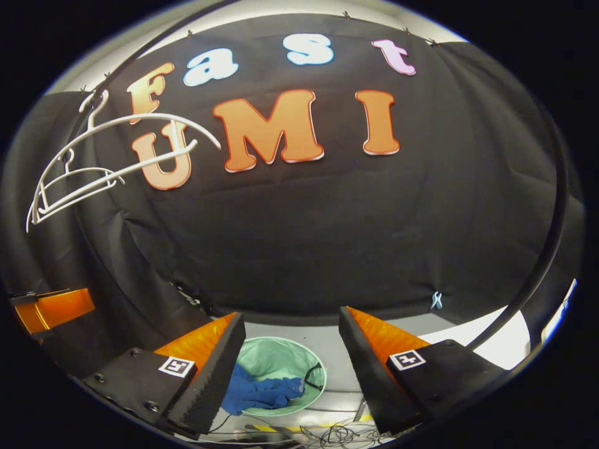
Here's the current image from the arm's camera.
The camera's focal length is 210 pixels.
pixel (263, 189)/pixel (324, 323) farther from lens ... pixel (324, 323)
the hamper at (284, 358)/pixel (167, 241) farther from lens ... pixel (167, 241)
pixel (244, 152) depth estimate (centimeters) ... 65.5
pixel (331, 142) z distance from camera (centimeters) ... 66.0
